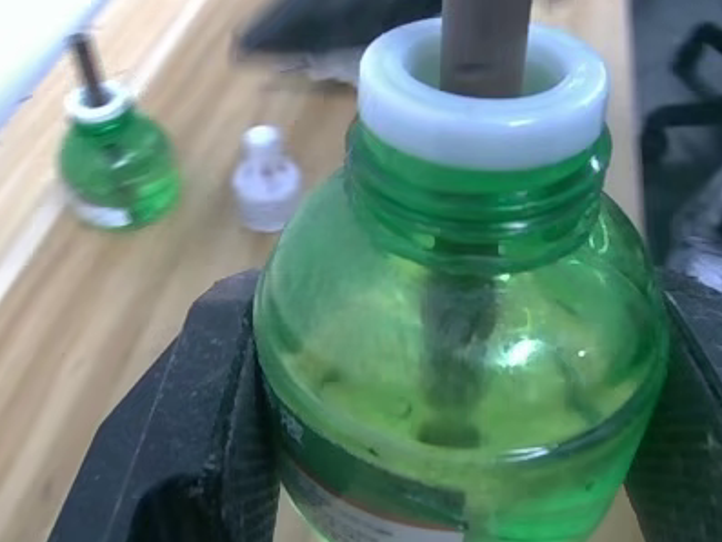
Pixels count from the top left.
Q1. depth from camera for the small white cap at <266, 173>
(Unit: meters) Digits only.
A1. 0.272

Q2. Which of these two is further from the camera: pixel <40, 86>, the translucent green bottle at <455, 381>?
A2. pixel <40, 86>

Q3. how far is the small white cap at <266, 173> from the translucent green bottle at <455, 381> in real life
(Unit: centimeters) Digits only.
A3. 21.8

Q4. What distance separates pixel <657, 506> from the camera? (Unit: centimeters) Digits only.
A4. 7.6

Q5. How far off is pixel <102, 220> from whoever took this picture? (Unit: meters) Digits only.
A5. 0.283

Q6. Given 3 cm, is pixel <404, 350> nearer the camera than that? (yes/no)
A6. No.

